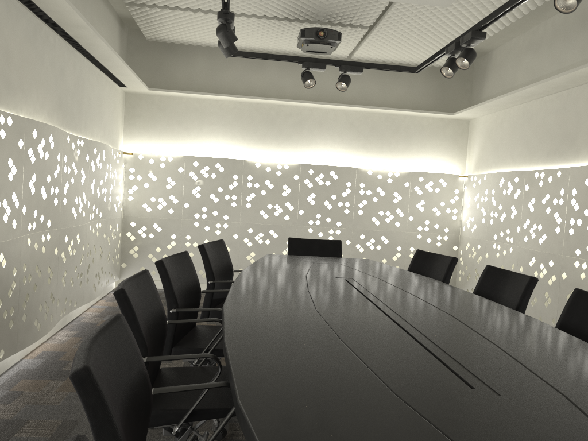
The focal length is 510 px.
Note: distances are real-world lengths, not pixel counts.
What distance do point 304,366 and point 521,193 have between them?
369 centimetres

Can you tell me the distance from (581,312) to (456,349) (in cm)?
94

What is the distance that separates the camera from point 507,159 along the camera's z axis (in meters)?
4.76

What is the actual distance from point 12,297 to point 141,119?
2.93 meters

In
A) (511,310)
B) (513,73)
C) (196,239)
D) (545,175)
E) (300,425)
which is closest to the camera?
(300,425)

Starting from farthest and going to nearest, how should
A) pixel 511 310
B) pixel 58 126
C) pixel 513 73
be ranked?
1. pixel 513 73
2. pixel 58 126
3. pixel 511 310

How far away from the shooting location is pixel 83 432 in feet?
7.21

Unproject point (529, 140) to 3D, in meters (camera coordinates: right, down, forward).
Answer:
(2.04, -0.70, 4.42)

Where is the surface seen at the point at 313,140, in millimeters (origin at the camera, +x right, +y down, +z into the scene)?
(206, -853, 5465)

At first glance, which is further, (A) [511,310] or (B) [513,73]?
(B) [513,73]

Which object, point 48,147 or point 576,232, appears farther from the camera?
point 576,232

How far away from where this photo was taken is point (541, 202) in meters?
4.07

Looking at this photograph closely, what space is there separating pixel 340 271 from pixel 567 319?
3.89 feet

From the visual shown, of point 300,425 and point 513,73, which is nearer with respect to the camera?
point 300,425

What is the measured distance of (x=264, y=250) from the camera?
17.5ft

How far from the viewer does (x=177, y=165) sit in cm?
520

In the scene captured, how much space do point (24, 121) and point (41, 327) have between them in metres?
1.25

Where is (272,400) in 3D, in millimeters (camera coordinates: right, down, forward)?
(-44, 370, 1048)

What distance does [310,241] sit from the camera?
12.8 ft

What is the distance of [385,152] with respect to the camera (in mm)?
5550

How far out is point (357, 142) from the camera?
551cm

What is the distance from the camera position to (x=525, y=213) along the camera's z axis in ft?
14.1

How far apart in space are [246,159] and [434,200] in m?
2.07
